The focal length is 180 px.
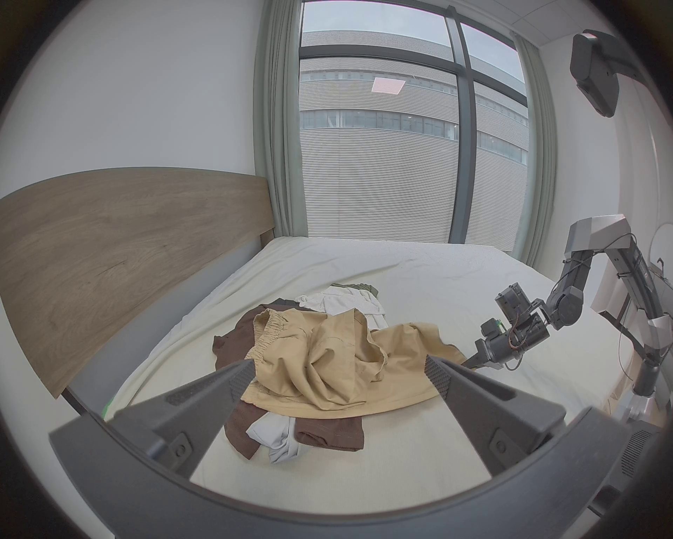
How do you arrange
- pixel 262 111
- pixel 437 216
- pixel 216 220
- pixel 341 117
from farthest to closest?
pixel 437 216 → pixel 341 117 → pixel 262 111 → pixel 216 220

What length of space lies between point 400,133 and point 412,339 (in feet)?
5.13

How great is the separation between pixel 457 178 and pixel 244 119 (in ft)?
5.76

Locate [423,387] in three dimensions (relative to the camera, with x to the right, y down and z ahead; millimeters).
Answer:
(174, 236, 301)

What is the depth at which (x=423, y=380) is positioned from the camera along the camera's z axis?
12.26 inches

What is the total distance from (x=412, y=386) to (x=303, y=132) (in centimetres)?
167.2

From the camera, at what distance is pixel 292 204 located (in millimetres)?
1295

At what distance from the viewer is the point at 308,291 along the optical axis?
65.9 cm

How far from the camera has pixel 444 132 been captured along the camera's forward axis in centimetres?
117.7

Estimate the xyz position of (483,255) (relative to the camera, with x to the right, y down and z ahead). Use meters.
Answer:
(1.073, -0.102, 1.099)

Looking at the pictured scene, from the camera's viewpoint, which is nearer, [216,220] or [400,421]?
[400,421]

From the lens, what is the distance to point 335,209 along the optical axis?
4.793 feet

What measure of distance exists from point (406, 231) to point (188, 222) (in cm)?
152.8

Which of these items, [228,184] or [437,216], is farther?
[437,216]

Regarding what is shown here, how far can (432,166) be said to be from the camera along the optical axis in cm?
130.3

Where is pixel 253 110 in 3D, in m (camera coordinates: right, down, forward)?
(-0.616, -1.177, 1.000)

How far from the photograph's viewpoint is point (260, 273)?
79.2cm

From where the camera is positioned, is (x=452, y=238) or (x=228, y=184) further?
(x=452, y=238)

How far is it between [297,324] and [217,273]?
0.61 metres

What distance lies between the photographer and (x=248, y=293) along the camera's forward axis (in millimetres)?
629

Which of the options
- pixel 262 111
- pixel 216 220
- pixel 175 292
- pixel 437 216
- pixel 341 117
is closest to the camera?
pixel 175 292

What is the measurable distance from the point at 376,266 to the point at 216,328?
2.381 ft

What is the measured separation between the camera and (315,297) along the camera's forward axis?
0.58 meters
